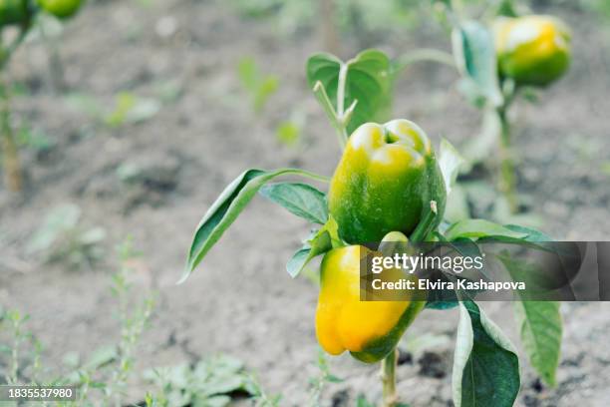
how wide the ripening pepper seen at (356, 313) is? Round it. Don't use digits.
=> Eight centimetres.
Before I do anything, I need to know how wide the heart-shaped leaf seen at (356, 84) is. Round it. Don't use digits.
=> Six centimetres.
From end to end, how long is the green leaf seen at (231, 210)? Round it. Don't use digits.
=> Eleven centimetres.
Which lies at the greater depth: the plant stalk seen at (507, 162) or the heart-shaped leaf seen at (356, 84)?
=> The plant stalk.
